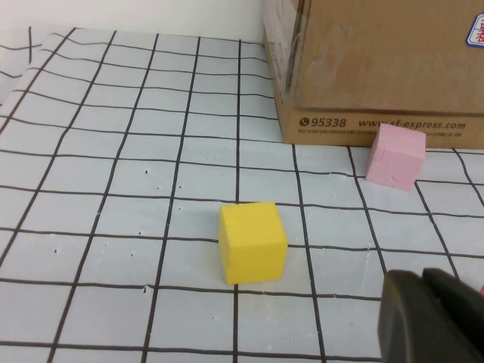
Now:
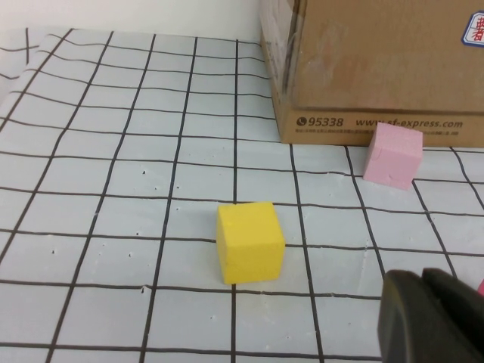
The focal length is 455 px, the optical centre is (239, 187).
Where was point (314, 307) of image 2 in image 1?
[316, 308]
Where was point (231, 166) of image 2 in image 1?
[234, 166]
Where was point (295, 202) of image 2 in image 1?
[297, 202]
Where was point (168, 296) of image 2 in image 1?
[170, 296]
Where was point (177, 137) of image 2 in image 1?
[179, 136]
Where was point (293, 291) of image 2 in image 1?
[296, 292]
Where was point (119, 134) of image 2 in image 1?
[122, 134]
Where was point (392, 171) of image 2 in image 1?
[394, 172]
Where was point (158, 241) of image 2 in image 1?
[160, 241]
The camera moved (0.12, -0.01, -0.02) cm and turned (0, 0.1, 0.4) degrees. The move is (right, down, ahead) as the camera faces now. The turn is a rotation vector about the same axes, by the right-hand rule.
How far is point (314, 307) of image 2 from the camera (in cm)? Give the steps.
Same point in image 1: (316, 308)
Lens distortion: small
With the camera's turn undone = (316, 308) rotated by (0, -0.1, -0.4) degrees = (316, 307)
Shift in x = 316 - 314 = 2 px, too small to triangulate
Depth by eye ~ 27.5 cm
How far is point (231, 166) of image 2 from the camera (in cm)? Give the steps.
Same point in image 1: (234, 166)
Lens distortion: small
With the camera's turn undone = (234, 166) rotated by (0, -0.1, -0.4) degrees = (233, 166)
Shift in x = 233 - 231 = 2 px, too small to triangulate
Depth by eye ~ 37.1 cm
